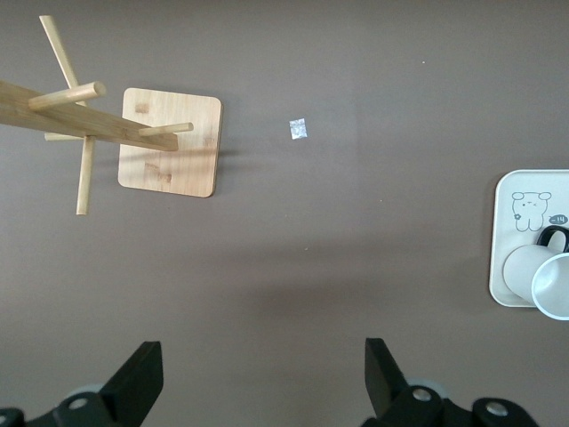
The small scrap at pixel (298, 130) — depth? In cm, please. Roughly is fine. 55
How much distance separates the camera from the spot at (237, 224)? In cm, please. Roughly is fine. 57
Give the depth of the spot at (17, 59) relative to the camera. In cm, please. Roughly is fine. 56
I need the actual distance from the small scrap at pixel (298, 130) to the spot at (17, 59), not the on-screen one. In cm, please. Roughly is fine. 48
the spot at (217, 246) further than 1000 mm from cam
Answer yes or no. No.
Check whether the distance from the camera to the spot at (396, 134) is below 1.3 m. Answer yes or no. Yes.
